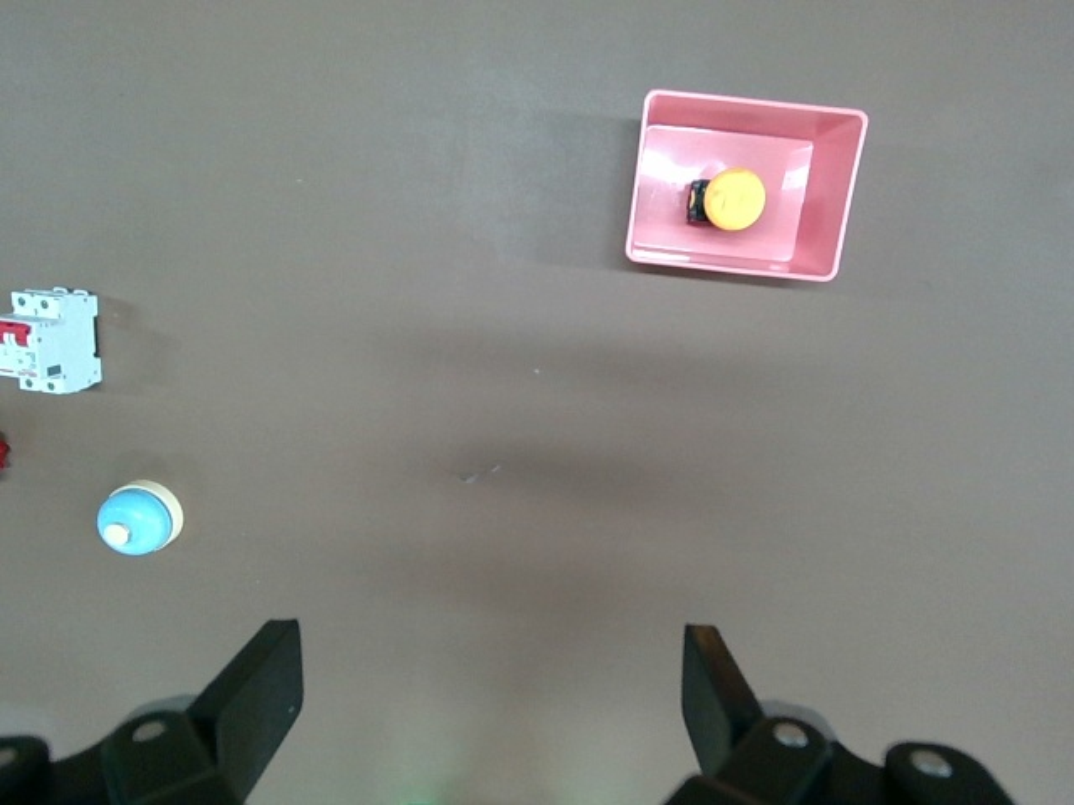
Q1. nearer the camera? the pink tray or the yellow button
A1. The yellow button

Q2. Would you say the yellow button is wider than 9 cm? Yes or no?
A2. No

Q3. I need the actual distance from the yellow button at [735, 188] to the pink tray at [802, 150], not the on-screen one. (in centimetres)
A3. 11.2 cm

